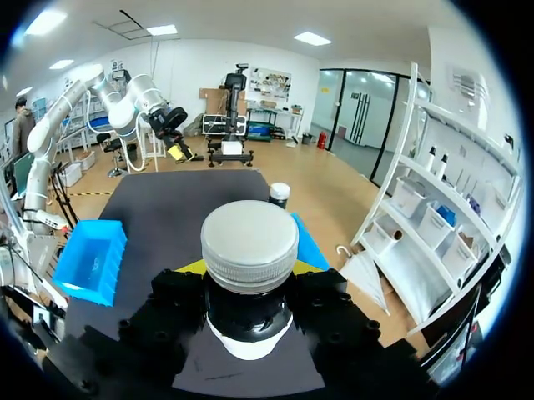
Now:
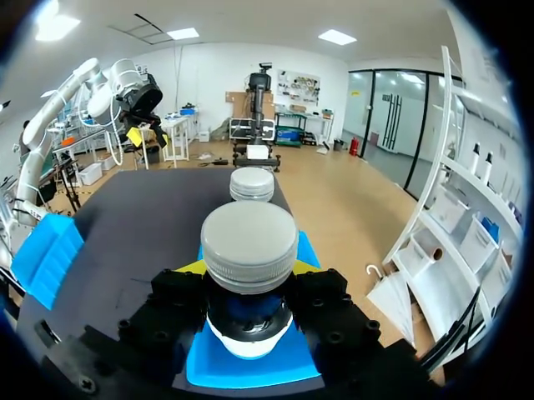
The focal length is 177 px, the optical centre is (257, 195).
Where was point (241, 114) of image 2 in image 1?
[214, 111]
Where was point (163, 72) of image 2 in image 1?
[139, 67]
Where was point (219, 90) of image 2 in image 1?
[192, 87]
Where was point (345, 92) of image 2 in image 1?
[315, 88]
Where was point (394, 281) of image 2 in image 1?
[362, 258]
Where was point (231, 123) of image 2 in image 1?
[204, 119]
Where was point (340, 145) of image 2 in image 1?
[309, 139]
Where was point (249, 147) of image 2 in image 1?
[224, 143]
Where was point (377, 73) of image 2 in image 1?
[348, 72]
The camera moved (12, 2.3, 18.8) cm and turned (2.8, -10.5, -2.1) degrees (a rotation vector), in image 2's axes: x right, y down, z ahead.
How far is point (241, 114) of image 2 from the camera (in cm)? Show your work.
Match in image 1: (214, 111)
Lens distortion: too large to triangulate
Depth by eye ~ 361.4 cm
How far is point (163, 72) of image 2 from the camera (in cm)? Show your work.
Match in image 1: (139, 67)
Lens distortion: too large to triangulate
Depth by eye ~ 297.8 cm
